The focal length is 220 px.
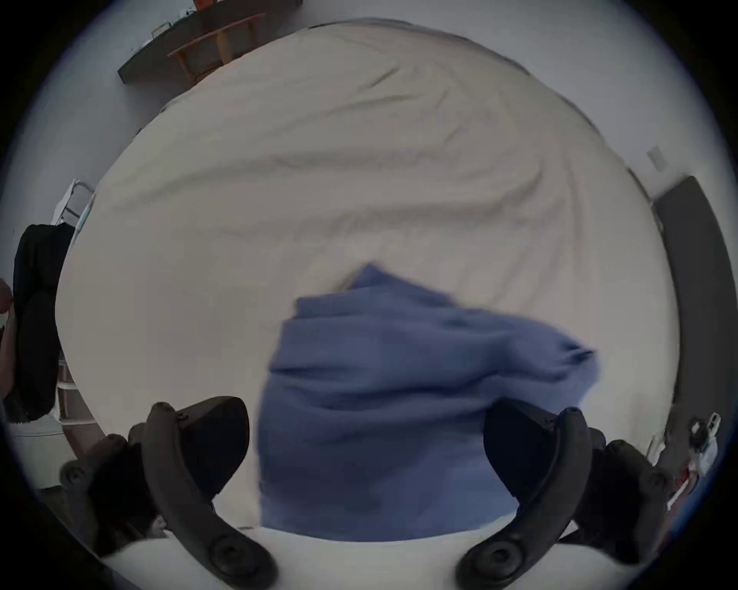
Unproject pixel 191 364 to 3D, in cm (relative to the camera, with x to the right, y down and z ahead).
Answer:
(-13.4, 5.2, 12.3)

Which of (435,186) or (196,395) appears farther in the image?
(435,186)

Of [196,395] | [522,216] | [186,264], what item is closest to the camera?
[196,395]

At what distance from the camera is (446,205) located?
0.557 ft

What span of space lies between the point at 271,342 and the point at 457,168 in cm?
22.6

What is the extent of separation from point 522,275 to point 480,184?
0.098 metres

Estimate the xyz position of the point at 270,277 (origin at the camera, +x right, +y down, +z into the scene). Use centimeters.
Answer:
(-7.0, -1.3, 14.4)

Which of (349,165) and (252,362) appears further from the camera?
(349,165)

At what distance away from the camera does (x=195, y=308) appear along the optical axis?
133 mm

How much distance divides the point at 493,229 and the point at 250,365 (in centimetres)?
22.4

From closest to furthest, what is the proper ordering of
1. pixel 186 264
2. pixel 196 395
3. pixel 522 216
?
1. pixel 196 395
2. pixel 186 264
3. pixel 522 216

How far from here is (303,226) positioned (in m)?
0.154

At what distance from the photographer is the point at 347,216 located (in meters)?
0.159

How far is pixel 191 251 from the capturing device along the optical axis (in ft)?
0.464

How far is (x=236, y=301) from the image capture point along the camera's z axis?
13.8 cm

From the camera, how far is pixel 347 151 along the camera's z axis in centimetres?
17.3

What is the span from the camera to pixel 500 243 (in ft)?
0.555

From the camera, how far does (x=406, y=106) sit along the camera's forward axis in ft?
0.660

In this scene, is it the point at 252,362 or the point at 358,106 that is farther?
the point at 358,106

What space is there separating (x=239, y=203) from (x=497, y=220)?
0.231 meters

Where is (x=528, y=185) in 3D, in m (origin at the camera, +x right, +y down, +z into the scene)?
(0.190, -0.132, 0.194)

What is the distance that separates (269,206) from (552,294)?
0.891 ft

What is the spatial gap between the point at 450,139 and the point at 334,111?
5.27 inches
